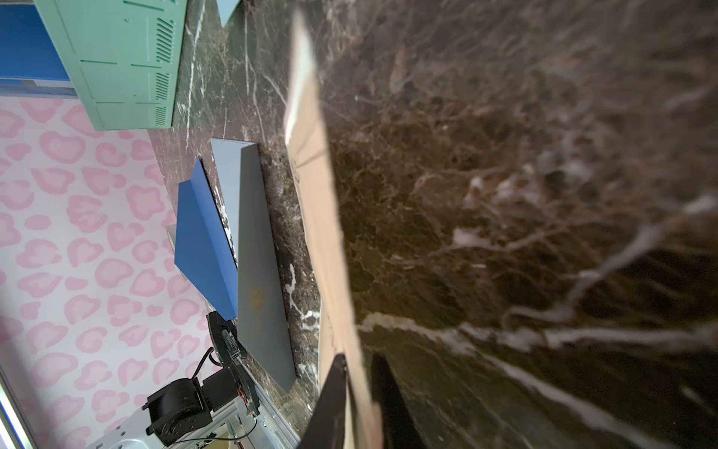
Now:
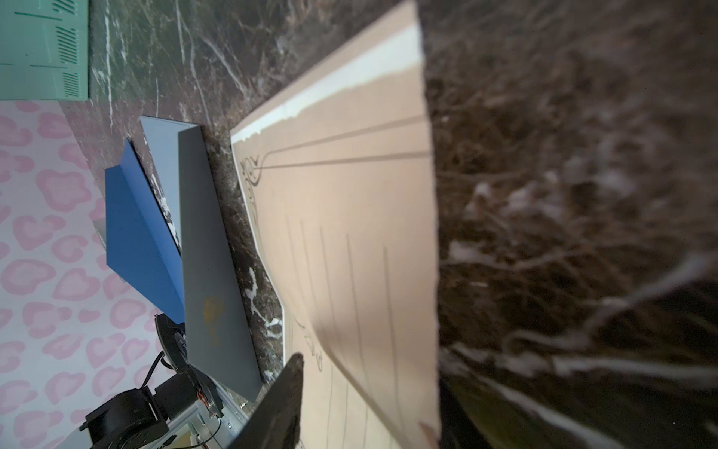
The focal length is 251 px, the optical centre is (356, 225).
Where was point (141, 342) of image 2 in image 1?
[193, 339]
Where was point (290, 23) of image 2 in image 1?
[329, 60]
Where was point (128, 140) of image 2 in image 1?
[199, 159]
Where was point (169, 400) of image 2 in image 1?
[214, 393]
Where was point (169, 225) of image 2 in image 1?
[226, 229]
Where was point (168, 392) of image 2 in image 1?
[213, 386]
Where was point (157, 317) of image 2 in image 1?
[209, 315]
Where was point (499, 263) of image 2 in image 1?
[493, 245]
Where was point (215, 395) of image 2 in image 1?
[254, 393]
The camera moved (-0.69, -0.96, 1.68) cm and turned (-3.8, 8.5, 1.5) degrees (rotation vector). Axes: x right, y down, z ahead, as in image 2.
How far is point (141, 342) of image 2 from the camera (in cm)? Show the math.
Match in image 1: (193, 339)
Lens distortion: small, but non-square pixels can throw off triangulation
Estimated depth ≈ 68.8 cm
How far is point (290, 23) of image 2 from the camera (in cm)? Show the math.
Match in image 1: (329, 60)
Lens distortion: small, but non-square pixels can throw off triangulation
Estimated depth ≈ 8.2 cm
